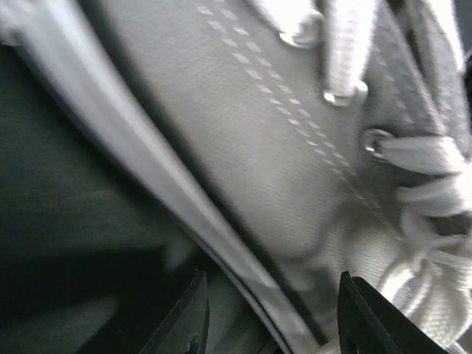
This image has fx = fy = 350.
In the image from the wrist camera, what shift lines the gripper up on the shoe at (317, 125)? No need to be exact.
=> Right: 1 cm; up: 5 cm
